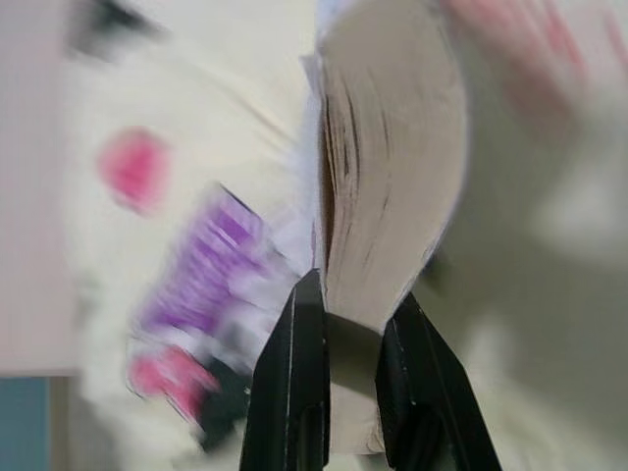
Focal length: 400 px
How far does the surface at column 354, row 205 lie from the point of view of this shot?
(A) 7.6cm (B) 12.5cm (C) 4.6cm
A
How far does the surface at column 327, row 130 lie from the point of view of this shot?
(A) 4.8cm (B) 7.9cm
B
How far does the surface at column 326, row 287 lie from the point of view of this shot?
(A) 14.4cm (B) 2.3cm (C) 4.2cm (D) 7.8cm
D
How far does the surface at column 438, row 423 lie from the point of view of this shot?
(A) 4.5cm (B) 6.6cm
B
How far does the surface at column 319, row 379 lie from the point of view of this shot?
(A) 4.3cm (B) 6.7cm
B
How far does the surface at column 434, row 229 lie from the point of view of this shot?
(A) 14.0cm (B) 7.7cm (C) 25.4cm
B
